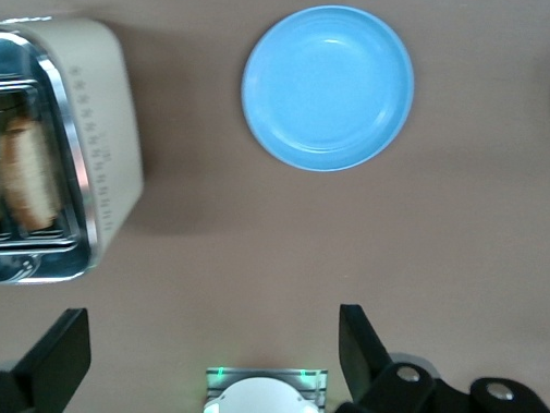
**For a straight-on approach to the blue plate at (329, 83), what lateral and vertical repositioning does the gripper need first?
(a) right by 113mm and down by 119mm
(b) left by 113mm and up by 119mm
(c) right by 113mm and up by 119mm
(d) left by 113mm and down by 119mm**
c

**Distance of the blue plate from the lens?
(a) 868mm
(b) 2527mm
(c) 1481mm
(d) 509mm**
d

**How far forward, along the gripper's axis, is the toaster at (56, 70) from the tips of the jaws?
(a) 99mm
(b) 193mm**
b

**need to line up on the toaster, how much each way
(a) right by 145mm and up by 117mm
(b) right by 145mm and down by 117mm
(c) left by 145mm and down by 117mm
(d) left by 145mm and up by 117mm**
d

